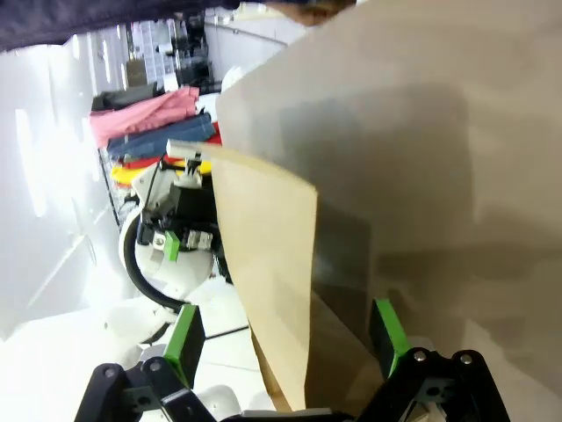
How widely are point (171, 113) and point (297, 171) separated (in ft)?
5.261

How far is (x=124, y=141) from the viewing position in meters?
1.652

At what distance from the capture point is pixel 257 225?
0.583 feet

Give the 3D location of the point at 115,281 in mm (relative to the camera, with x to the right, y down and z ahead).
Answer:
(-2543, 976, 4356)

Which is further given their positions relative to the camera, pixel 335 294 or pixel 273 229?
pixel 335 294

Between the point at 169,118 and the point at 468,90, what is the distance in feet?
5.990

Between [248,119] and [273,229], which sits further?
[248,119]

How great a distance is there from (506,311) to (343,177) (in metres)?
0.154

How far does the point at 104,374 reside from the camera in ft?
0.282

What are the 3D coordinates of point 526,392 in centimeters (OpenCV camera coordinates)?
(11.3, 8.0, 9.8)

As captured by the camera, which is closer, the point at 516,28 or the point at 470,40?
the point at 516,28

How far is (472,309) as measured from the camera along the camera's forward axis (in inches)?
5.24

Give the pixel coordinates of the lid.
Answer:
(271, 290)

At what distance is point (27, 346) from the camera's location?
4.906ft

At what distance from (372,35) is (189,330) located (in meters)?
0.174

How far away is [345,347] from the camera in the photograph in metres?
0.263

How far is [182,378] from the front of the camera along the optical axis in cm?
10.1

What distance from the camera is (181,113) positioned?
170.7cm
